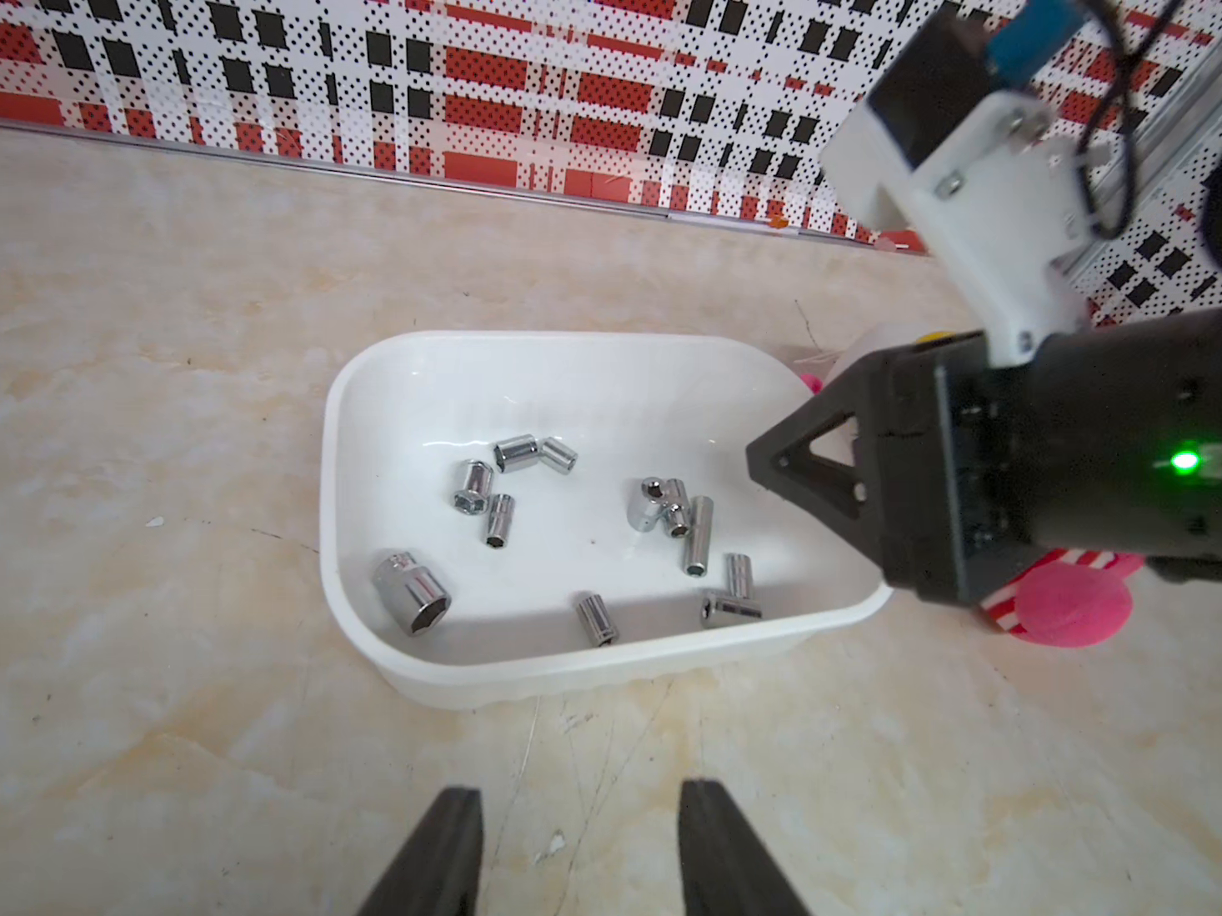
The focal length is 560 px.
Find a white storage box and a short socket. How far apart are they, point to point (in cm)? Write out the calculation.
White storage box: at (661, 404), depth ≈ 33.8 cm
Short socket: at (416, 598), depth ≈ 23.9 cm
Gap across the image ≈ 15.1 cm
Depth gap = 33.8 - 23.9 = 9.9 cm
Distance = √(gap across the image² + depth gap²) = √(15.1² + 9.9²) = 18.1 cm
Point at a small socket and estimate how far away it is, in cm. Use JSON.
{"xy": [472, 494], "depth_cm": 28.6}
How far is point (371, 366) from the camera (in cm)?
25.8
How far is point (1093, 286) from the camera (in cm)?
65.6
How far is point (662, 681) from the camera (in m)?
0.27
